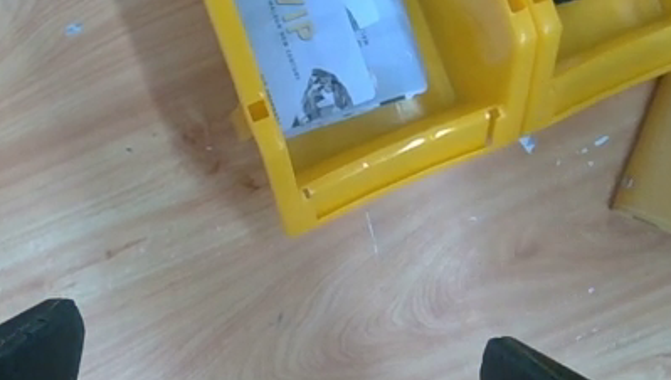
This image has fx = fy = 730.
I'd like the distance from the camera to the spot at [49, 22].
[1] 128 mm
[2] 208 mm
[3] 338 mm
3
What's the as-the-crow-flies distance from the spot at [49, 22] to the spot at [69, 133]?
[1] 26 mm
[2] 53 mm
2
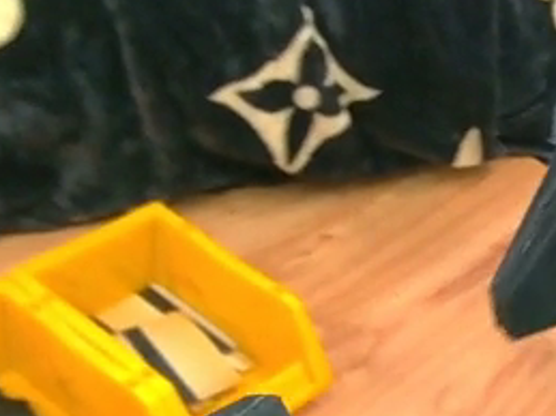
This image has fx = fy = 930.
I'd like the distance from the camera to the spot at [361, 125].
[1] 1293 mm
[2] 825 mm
2
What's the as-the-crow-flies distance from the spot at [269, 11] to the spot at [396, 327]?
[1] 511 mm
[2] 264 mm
2
